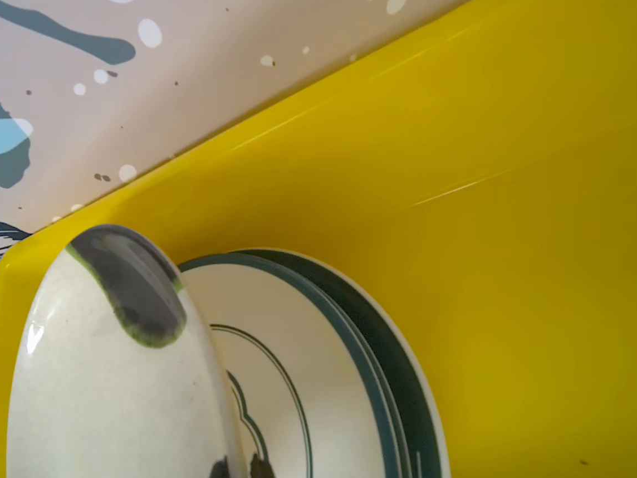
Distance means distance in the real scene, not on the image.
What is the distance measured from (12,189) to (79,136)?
0.050 m

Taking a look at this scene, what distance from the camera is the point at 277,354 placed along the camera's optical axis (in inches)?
6.27

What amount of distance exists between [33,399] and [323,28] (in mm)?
211

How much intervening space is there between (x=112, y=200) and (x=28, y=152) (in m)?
0.047

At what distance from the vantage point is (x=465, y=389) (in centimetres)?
18.3

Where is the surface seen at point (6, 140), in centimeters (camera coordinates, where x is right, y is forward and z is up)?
(-15.0, 15.7, 4.5)

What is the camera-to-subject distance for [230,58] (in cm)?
17.9

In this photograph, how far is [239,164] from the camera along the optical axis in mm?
168

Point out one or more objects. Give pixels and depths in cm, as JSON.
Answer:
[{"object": "glossy cream plate", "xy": [113, 429], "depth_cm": 12.3}]

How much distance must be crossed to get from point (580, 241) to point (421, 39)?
113 mm

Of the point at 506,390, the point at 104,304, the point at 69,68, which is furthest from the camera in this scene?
the point at 506,390

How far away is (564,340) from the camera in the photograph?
182 millimetres

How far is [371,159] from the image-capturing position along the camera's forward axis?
0.185 m

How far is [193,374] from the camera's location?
0.346 ft

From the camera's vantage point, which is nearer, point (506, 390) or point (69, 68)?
point (69, 68)

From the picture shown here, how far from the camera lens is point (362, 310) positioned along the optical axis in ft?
0.567

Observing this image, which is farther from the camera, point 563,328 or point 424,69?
point 563,328

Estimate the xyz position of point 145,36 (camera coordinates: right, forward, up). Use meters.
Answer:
(-0.075, 0.155, 0.081)
